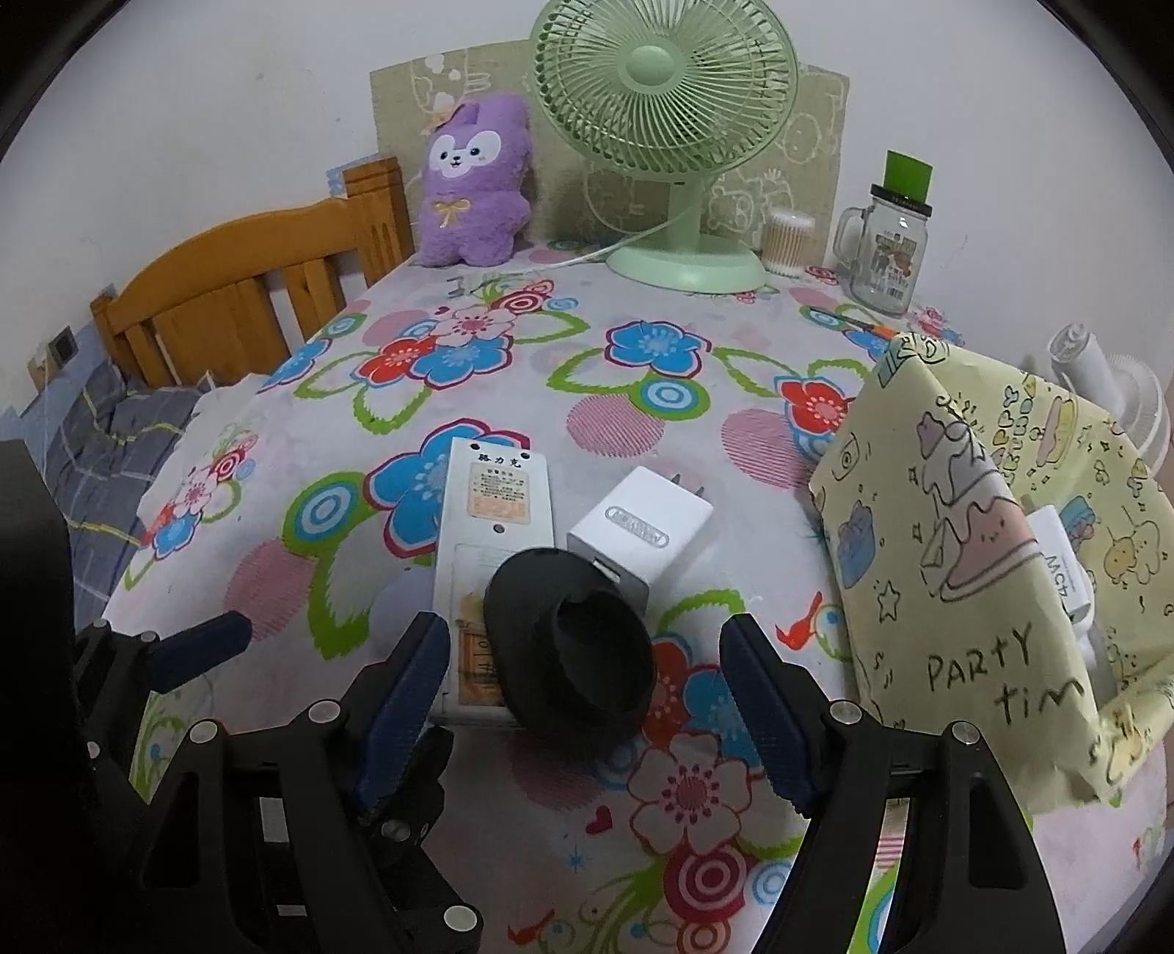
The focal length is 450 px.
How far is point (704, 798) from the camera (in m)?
0.12
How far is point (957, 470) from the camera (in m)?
0.09
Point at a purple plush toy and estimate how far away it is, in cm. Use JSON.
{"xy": [475, 210], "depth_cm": 40.1}
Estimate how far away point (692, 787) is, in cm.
12.3
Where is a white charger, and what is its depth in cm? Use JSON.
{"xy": [650, 518], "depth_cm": 16.8}
